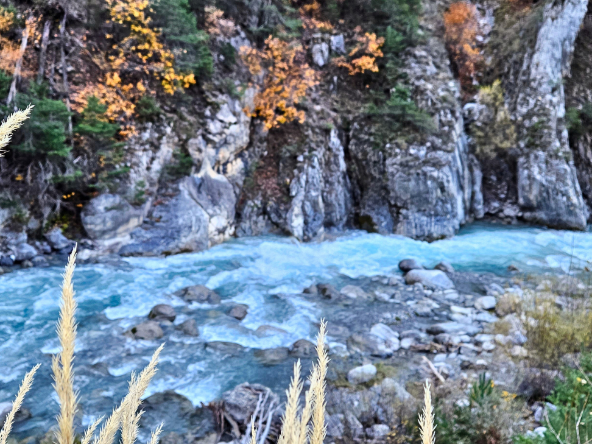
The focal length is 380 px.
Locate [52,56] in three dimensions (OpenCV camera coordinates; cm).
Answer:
(-603, -408, 877)

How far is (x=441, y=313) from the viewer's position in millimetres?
6852

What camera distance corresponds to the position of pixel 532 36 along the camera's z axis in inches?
589

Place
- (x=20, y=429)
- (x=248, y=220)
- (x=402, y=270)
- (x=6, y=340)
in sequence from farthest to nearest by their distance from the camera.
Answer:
(x=248, y=220) → (x=402, y=270) → (x=6, y=340) → (x=20, y=429)

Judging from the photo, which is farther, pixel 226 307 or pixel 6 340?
pixel 226 307

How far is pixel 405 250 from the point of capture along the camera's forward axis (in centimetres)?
1051

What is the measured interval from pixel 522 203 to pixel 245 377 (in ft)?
42.1

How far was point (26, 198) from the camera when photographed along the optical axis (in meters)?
7.76

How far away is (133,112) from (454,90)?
1093 centimetres

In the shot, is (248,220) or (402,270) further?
(248,220)

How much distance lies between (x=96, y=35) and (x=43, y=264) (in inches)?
247

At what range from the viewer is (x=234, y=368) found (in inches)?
195

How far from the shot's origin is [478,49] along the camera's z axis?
16.6m

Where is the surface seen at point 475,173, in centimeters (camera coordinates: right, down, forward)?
(655, -180, 1451)

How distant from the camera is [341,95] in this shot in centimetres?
1336

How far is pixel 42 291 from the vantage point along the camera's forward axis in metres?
6.44

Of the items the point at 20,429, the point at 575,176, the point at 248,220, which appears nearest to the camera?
the point at 20,429

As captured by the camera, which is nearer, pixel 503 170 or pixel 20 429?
pixel 20 429

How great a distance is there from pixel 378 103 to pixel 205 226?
24.3ft

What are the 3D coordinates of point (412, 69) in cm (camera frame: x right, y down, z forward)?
(394, -523, 1333)

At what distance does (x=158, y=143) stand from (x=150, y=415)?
7.40 metres

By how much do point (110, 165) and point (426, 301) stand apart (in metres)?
7.62

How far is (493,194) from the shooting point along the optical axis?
577 inches
